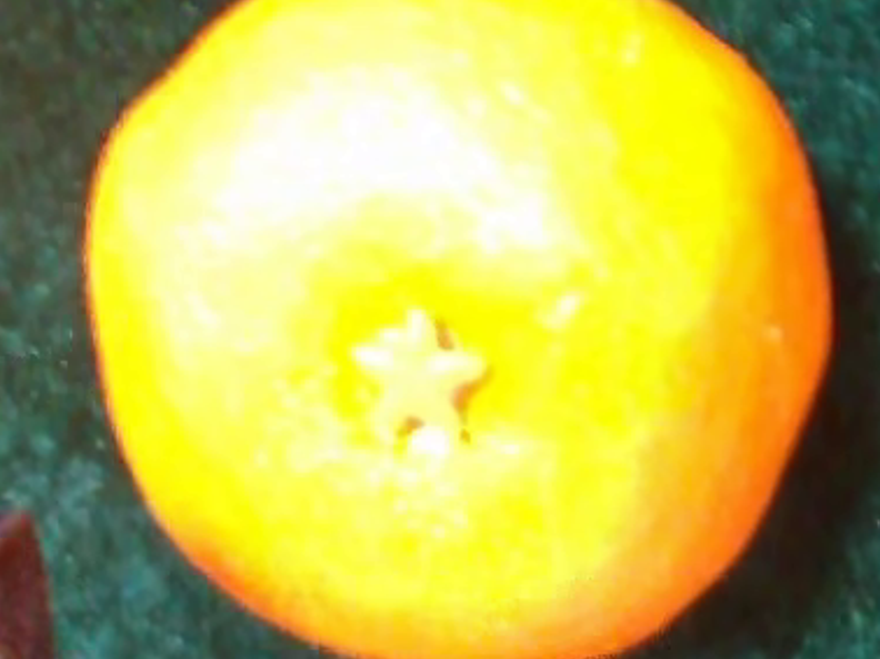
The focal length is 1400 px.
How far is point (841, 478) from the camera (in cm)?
17.3
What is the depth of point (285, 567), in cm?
13.0
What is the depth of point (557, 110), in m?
0.121
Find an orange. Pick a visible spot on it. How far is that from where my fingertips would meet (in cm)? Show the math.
Where the fingertips would meet: at (591, 608), depth ≈ 12.0 cm
Orange: at (462, 292), depth ≈ 12.0 cm
Ahead = object depth - fingertip depth = 12.0 - 12.0 = 0.0 cm
Right of the fingertips ≈ -1.1 cm
Down from the fingertips ≈ -2.7 cm
Straight-line distance = √(ahead² + right² + down²) = √(0.0² + (-1.1)² + (-2.7)²) = 2.9 cm
